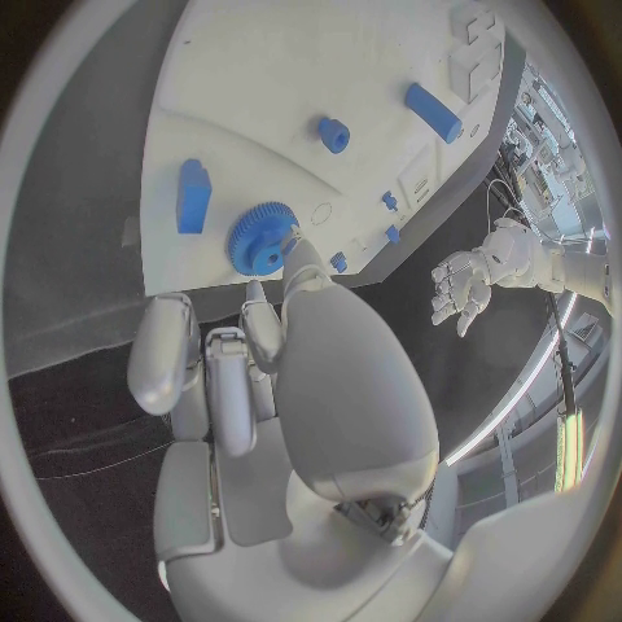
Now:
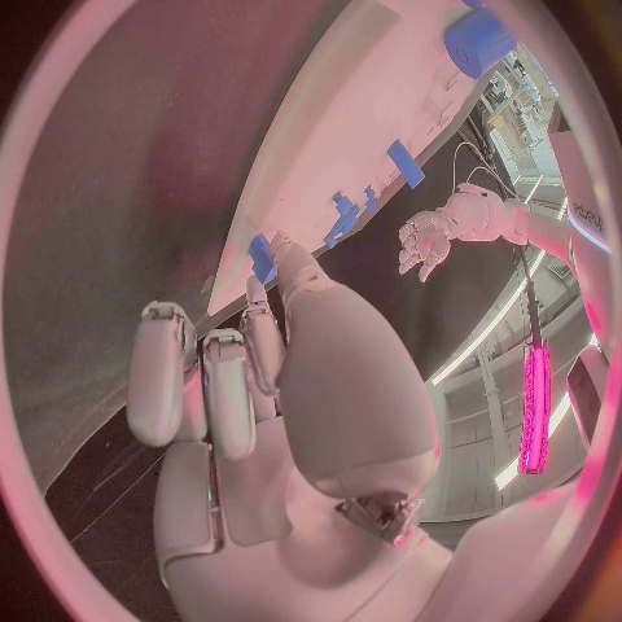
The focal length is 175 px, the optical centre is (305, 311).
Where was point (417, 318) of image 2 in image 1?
[439, 387]
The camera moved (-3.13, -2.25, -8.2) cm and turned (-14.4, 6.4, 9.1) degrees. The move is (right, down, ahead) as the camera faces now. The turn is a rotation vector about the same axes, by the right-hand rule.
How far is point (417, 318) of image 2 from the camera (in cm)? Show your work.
Match in image 1: (439, 387)
Lens distortion: too large to triangulate
Depth by eye ≈ 104.2 cm
